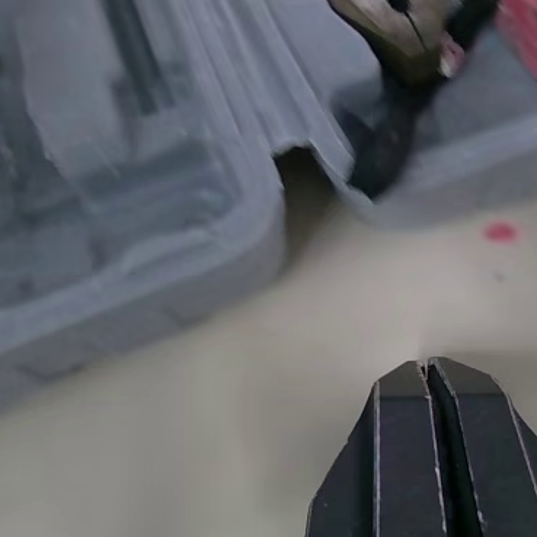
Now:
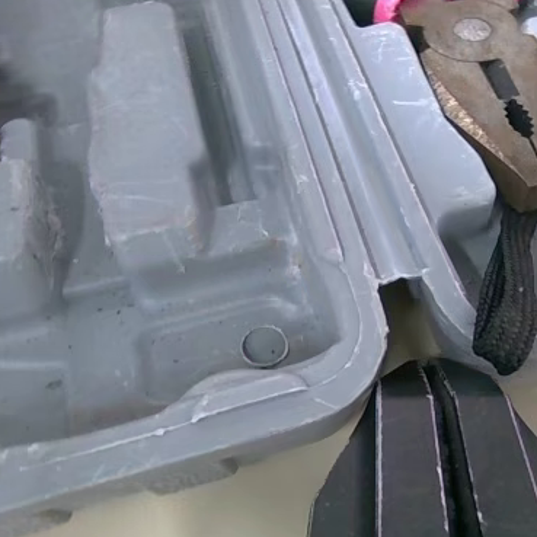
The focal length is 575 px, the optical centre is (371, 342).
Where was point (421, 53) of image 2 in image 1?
out of view
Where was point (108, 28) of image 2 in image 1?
out of view
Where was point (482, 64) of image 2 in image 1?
out of view
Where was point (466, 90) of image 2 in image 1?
out of view
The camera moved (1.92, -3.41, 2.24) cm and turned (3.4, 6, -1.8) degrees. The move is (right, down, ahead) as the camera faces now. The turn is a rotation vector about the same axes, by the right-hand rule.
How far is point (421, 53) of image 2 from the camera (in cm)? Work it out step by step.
Match in image 1: out of view, so can't triangulate
Depth by eye ≈ 12.3 cm
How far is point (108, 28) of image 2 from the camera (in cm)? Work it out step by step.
Match in image 1: out of view, so can't triangulate
Depth by eye ≈ 12.5 cm
